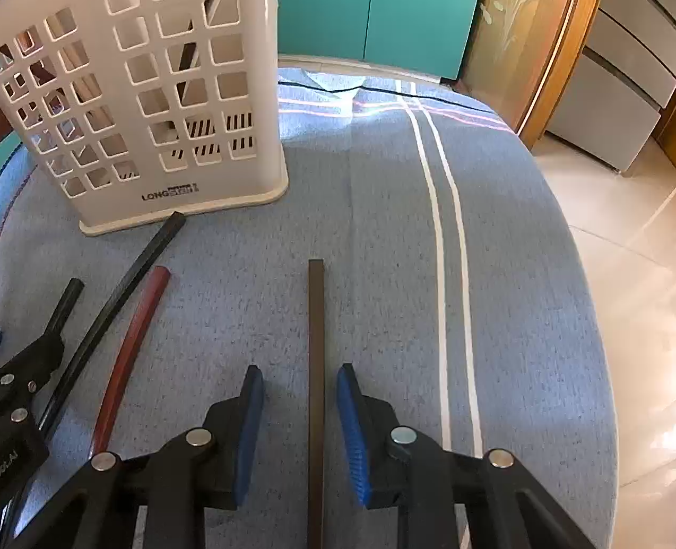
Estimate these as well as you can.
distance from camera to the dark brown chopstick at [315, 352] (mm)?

132 mm from the camera.

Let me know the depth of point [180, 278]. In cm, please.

It's roughly 14.9 cm from the lens.

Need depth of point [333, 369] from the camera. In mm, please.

Roughly 130 mm from the viewpoint.

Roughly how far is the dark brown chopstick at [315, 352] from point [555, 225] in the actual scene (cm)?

Somewhere around 16.6 cm.

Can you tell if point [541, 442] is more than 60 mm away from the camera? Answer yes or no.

yes

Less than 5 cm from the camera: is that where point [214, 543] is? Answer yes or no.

no

